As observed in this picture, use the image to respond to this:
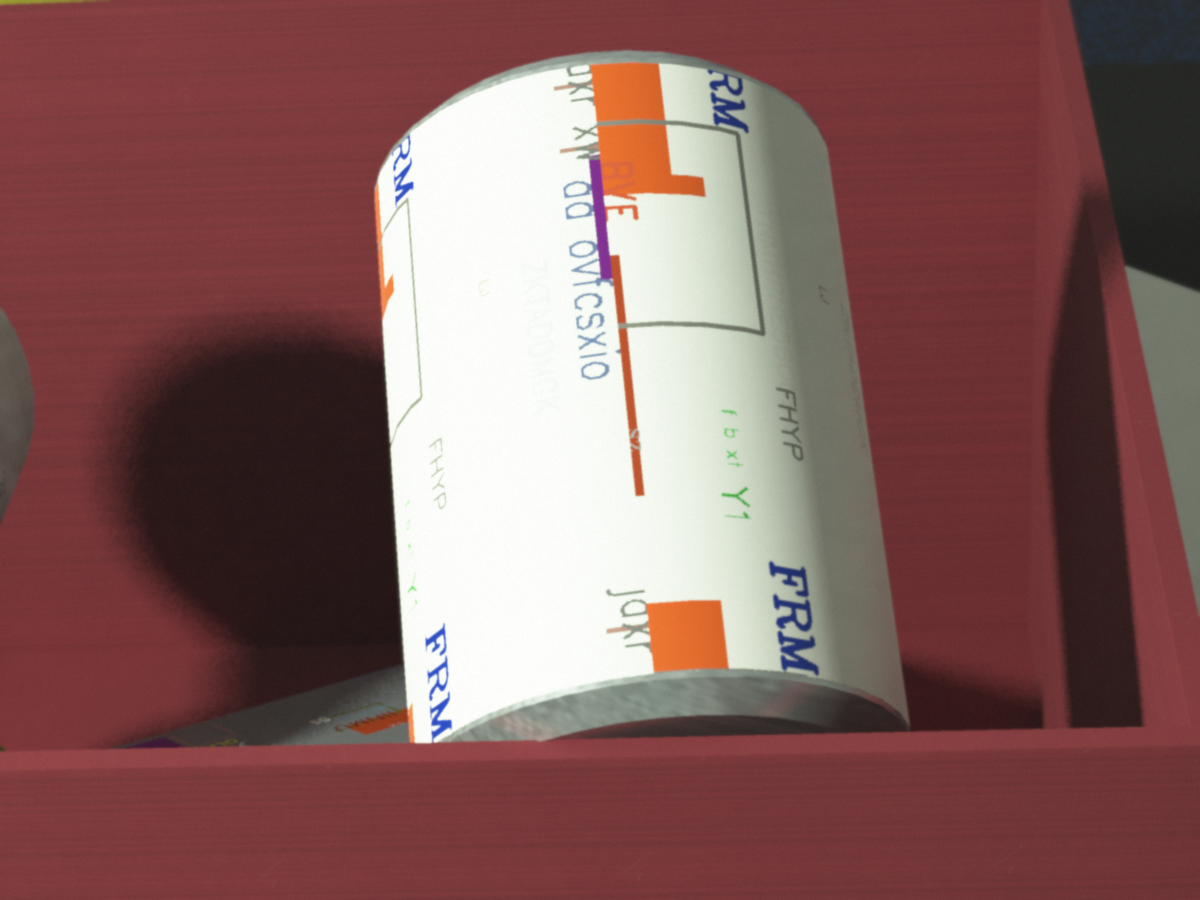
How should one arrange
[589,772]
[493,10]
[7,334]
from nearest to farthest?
[589,772], [7,334], [493,10]

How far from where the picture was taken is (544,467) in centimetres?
43.7

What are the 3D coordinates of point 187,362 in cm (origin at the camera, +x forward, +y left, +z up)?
(69.1, 9.3, 2.0)

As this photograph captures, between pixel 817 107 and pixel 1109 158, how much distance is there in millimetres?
296

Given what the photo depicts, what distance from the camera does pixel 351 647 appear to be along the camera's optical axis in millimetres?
731

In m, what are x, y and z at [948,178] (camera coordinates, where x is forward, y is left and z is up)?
(0.658, -0.075, 0.058)

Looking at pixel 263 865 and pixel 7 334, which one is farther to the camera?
pixel 7 334

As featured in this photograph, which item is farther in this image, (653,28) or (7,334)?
(653,28)

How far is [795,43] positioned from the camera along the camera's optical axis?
0.642 m

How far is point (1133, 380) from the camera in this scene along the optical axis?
0.496 metres

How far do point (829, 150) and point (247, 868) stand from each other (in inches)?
10.68

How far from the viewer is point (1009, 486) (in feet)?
2.296

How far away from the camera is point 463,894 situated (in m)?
0.436

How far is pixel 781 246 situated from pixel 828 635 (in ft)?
0.210

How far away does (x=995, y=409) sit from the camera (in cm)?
68.9

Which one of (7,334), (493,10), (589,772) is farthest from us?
(493,10)

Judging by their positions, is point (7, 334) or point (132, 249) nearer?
point (7, 334)

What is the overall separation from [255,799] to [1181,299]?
1.578ft

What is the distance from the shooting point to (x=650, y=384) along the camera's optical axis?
440 millimetres

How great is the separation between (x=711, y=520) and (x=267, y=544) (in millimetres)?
300

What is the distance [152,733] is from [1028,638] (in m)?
0.205

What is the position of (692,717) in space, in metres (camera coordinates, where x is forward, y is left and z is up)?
(0.423, -0.013, -0.037)

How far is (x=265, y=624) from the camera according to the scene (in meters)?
0.729
